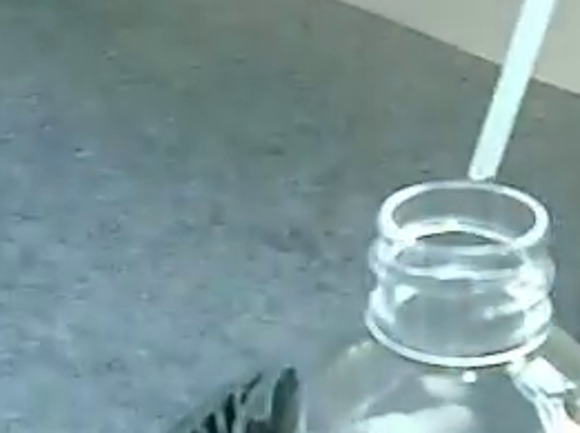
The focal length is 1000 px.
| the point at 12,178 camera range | 18.0 in. |
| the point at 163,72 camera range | 21.3 in. |
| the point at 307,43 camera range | 22.5 in. |
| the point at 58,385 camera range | 13.9 in. |
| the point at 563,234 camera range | 16.4 in. |
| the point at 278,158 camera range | 18.5 in. |
